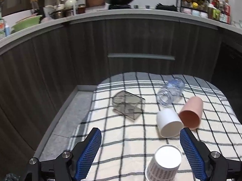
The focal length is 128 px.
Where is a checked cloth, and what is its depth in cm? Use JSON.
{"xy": [121, 142], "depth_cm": 33.7}
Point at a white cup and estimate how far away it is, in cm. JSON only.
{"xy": [169, 123], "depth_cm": 31.7}
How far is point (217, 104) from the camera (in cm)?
47.9
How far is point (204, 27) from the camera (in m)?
0.87
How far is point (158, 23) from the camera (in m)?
0.90
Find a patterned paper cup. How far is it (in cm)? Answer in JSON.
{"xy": [163, 166], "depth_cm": 19.4}
